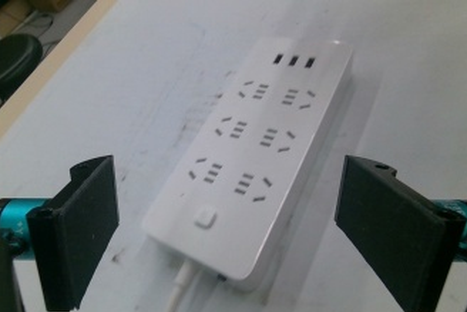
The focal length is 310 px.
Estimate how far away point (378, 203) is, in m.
0.088
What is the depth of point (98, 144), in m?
0.324
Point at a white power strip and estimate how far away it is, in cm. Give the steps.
Location: (256, 143)
Endpoints: (205, 121), (306, 172)
Apparent size = √((306 - 205)² + (172 - 121)²) = 113 px
True size ≈ 9.1 cm
Distance from the camera = focal length × true size / apparent size = 310 × 9.1 / 113 = 25.0 cm
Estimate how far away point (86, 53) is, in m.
0.440
